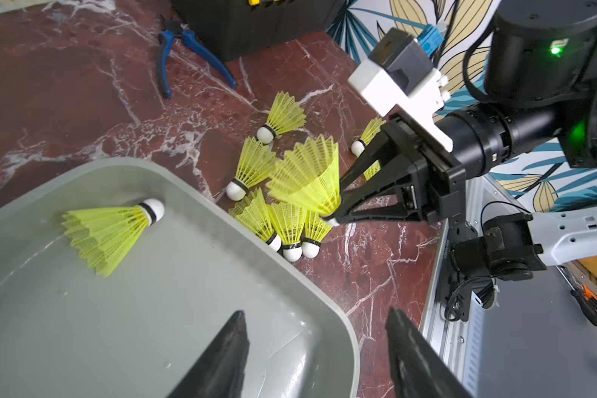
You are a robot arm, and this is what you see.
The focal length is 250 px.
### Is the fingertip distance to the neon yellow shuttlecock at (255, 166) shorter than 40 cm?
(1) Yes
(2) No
1

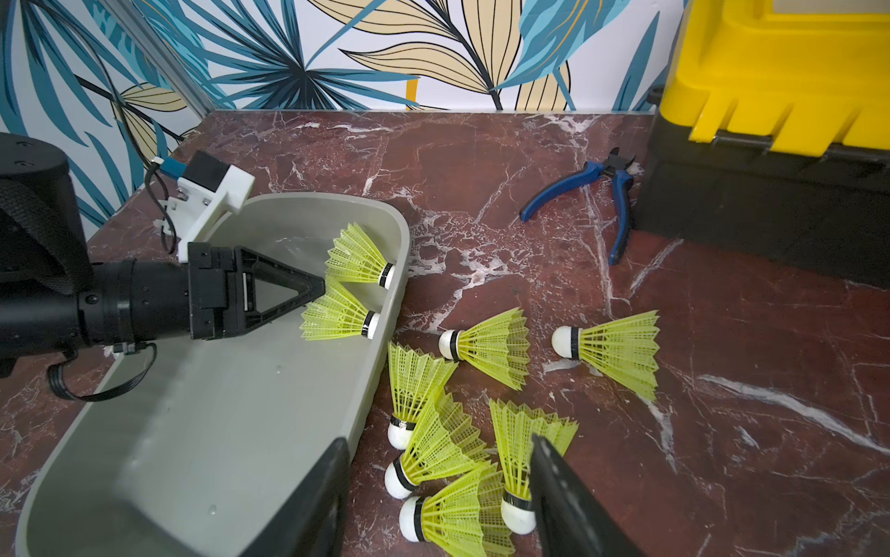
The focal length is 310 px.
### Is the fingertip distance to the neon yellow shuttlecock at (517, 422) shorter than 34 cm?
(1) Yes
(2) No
1

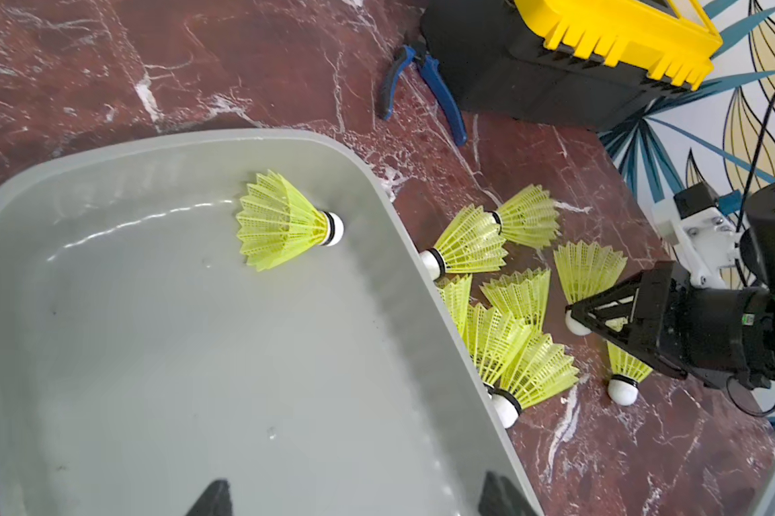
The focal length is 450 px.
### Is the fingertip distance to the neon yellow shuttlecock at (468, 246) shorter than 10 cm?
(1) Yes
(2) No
2

